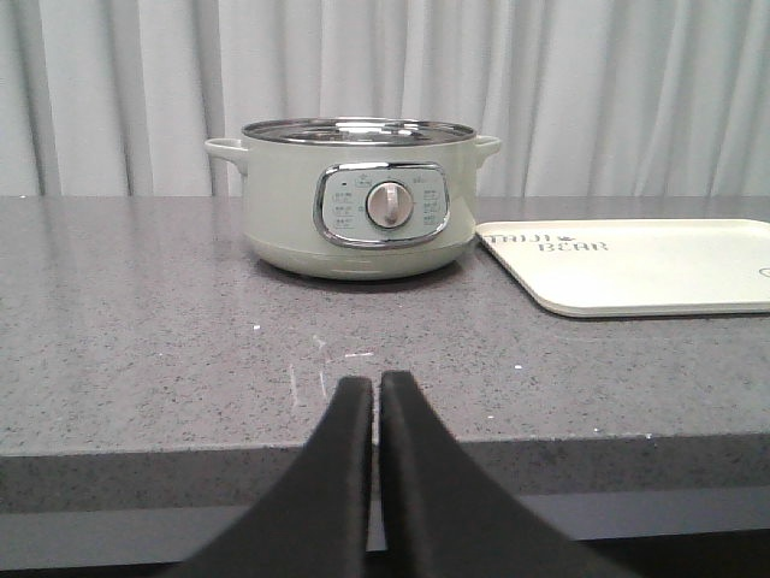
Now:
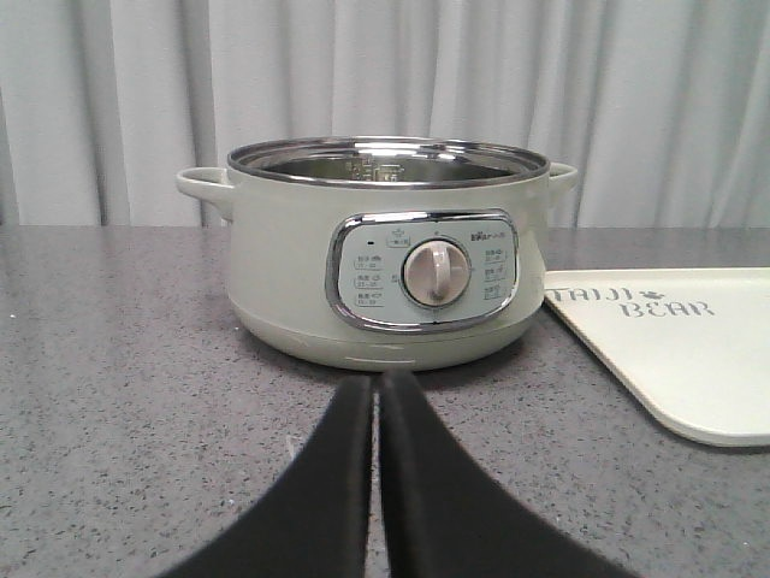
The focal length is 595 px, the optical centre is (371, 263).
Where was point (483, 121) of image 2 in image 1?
[445, 108]
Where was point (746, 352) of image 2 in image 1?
[620, 270]
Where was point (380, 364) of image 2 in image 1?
[355, 274]
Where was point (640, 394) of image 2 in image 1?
[530, 288]
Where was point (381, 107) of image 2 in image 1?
[361, 97]
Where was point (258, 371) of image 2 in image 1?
[266, 282]
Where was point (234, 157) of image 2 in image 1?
[246, 130]
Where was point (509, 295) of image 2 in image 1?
[442, 222]
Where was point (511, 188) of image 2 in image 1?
[444, 148]
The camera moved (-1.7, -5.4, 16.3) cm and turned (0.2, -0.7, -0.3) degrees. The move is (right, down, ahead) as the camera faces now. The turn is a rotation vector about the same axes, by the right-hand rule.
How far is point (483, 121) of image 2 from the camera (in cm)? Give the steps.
In image 1: (445, 108)
Lens distortion: small
Without the rotation = (445, 108) rotated by (-0.2, 0.7, 0.3) degrees = (453, 110)
Disparity in x = 453 − 483 = -30 px
Pixels from centre = 453 − 371 = 82 px
Depth = (focal length × move right − pixels from centre × move ahead) / disparity = (595 × (-1.7) − 82 × 16.3) / (-30) = (-1011.5 − 1336.6) / (-30) = -2348.1 / (-30) = 78.3 cm
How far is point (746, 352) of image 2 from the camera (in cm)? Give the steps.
In image 1: (620, 270)
Lens distortion: small
Without the rotation = (620, 270) rotated by (-0.2, 0.7, 0.3) degrees = (629, 273)
Disparity in x = 629 − 746 = -117 px
Pixels from centre = 629 − 371 = 258 px
Depth = (focal length × move right − pixels from centre × move ahead) / disparity = (595 × (-1.7) − 258 × 16.3) / (-117) = (-1011.5 − 4205.4) / (-117) = -5216.9 / (-117) = 44.6 cm
